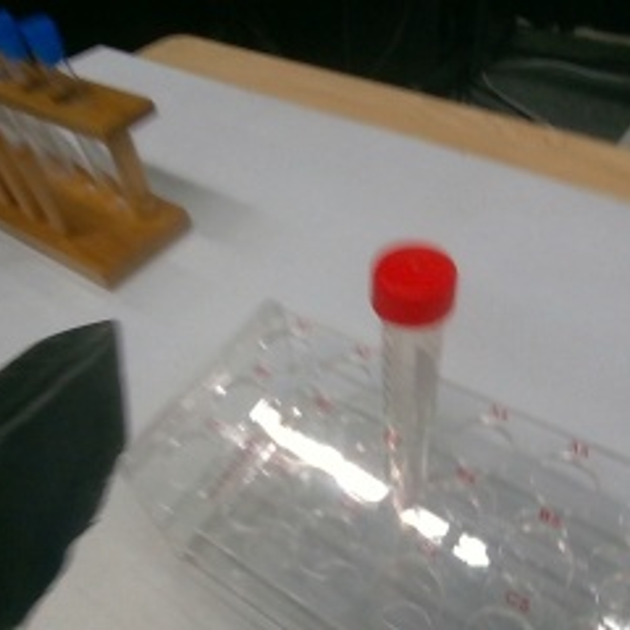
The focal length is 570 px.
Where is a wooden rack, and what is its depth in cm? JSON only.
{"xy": [22, 153], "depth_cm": 29.7}
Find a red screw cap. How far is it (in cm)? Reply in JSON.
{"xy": [413, 269], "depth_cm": 13.6}
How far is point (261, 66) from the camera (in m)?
0.563
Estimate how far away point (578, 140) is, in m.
0.436
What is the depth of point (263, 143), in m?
0.425
